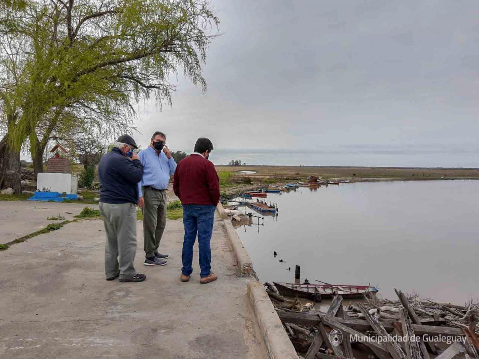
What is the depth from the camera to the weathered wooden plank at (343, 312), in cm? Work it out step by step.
Opposite edges: (341, 303), (349, 318)
Actual size across the line of sight: about 31.6 cm
Apparent size = sqrt((349 - 341)^2 + (318 - 303)^2) = 17 px
Focal length: about 330 px
Depth = focal length * actual size / apparent size = 330 * 31.6 / 17 = 613.4 cm
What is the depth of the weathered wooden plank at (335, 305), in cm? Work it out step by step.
Opposite edges: (340, 295), (329, 316)
Actual size across the line of sight: about 42.1 cm
Apparent size = sqrt((340 - 329)^2 + (316 - 295)^2) = 24 px
Depth = focal length * actual size / apparent size = 330 * 42.1 / 24 = 578.9 cm
